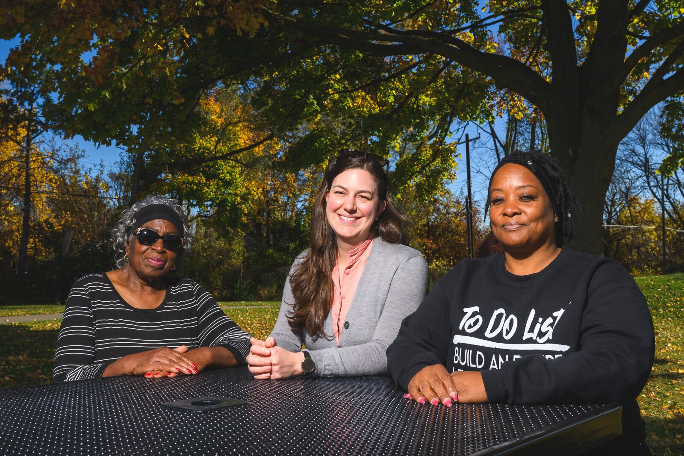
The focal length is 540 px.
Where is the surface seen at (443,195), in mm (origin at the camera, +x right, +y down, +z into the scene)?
(6475, -2063, 34469)

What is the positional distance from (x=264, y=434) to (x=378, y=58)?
30.9 ft

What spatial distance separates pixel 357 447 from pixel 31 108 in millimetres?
28167

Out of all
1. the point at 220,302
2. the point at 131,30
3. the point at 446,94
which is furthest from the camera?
the point at 220,302

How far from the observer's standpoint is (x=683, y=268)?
38.9 metres

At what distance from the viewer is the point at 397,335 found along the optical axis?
99.5 inches

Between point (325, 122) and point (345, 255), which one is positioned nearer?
point (345, 255)

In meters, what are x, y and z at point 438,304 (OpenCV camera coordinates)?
(0.41, 0.32, 2.29)

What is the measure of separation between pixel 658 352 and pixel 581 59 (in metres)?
11.6

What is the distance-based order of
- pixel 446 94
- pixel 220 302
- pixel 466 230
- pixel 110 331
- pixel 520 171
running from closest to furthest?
1. pixel 520 171
2. pixel 110 331
3. pixel 446 94
4. pixel 220 302
5. pixel 466 230

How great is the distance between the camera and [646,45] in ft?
22.9

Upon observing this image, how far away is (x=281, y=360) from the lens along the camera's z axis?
234 cm

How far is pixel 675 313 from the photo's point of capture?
1578cm

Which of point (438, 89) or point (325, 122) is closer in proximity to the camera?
point (438, 89)

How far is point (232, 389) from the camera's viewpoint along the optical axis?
2021 millimetres

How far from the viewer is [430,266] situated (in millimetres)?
32031

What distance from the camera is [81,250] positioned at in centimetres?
2417

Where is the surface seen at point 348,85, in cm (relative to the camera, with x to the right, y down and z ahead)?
(13, -270, 1025)

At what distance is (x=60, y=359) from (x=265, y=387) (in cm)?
135

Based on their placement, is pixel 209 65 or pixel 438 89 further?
pixel 438 89

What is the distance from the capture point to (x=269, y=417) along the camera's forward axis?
60.1 inches

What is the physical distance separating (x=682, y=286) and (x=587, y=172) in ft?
50.2

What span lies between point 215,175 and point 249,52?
18908 millimetres
